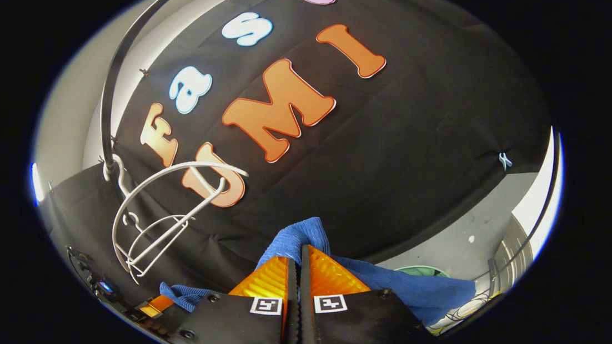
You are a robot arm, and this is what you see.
Operator: what depth is the blue cloth near (x=299, y=239) at
Robot: 151 mm.
Operator: What's the distance from my viewpoint to the spot at pixel (x=405, y=218)?
Robot: 846 mm.
Operator: between the spot at pixel (x=324, y=222) and the spot at pixel (x=347, y=94) which is further from camera
Robot: The spot at pixel (x=324, y=222).
Operator: Is the spot at pixel (x=341, y=297) less than 50 mm from the camera? True or false?
Robot: False.
Operator: Estimate the extra distance from the camera to the spot at pixel (x=257, y=195) compared with the spot at pixel (x=292, y=115).
Robot: 129 mm.
Operator: Is the camera more than 1000 mm away from the spot at pixel (x=435, y=97)? True or false?
Robot: False.
